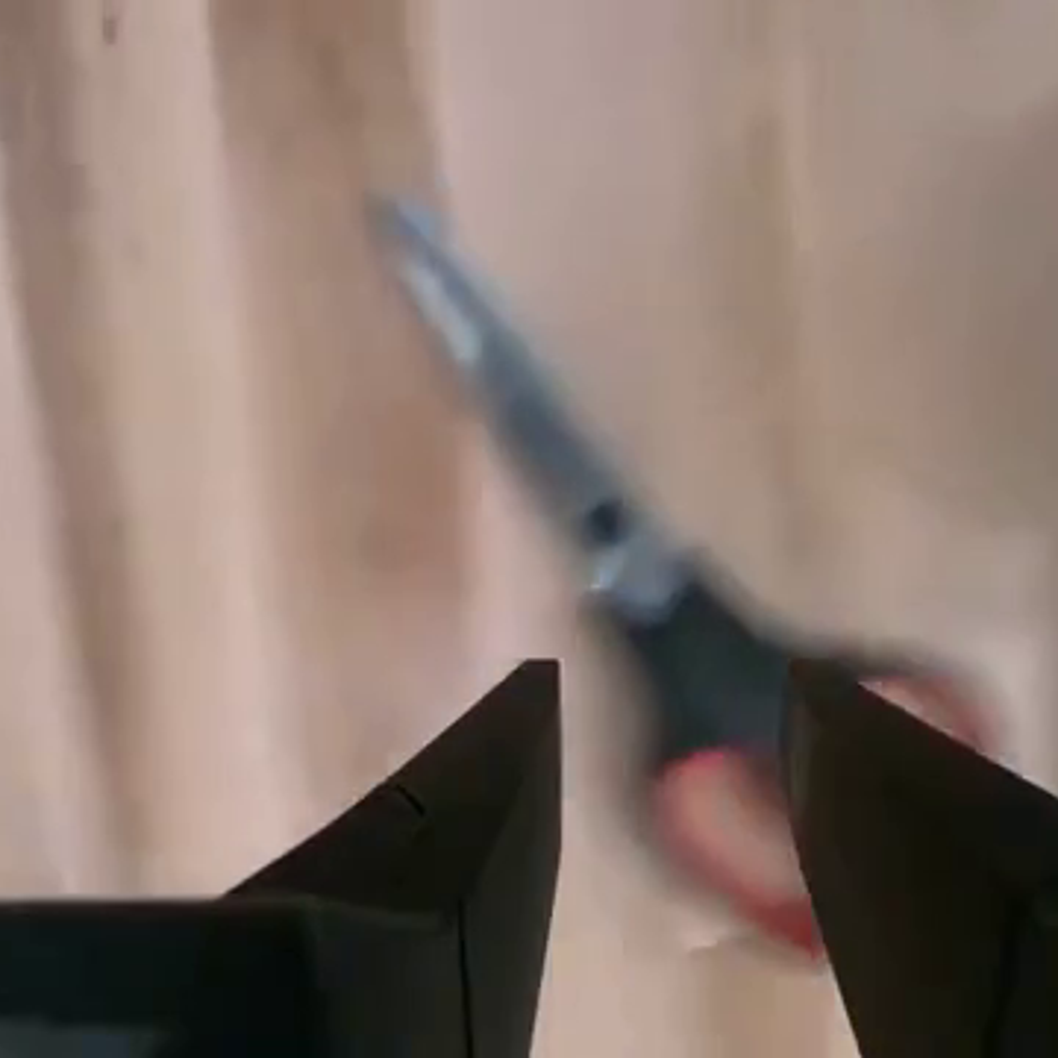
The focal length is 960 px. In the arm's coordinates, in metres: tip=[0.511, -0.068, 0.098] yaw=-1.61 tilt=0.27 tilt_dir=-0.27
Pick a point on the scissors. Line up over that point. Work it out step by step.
Scissors: pixel (709, 656)
Spot straight below the gripper: (615, 577)
Error right in the image ≈ 0.020 m
Error up in the image ≈ -0.016 m
Image right, in the arm's axes = (cos(yaw), sin(yaw)) = (cos(-1.61), sin(-1.61)) = (-0.039, -0.999)
Image up, in the arm's axes = (-sin(yaw), cos(yaw)) = (0.999, -0.039)
Move = error right × image right + error up × image up = 0.020 × (-0.039, -0.999) + (-0.016) × (0.999, -0.039) = (-0.017, -0.019) m
Goal = tip + move = (0.511, -0.068) + (-0.017, -0.019) = (0.494, -0.087) m
Distance to move = √((-0.017)² + (-0.019)²) = 0.025 m
Already lined up (within 0.02 m)? 0.025 ≥ 0.02, so no
